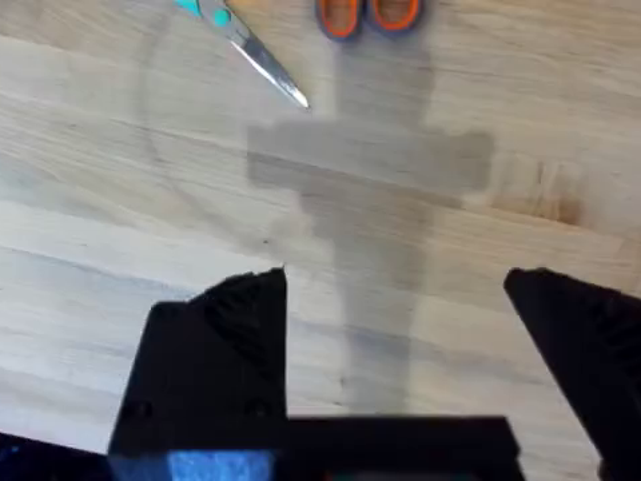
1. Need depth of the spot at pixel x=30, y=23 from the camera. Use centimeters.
36.6 cm.
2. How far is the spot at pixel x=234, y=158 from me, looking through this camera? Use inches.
15.8 in.
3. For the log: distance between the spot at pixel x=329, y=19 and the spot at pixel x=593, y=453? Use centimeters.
48.2 cm.
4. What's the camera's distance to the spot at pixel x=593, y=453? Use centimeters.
50.4 cm.
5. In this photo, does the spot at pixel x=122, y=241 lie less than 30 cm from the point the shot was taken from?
No.
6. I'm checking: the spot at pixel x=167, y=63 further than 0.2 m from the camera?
Yes.
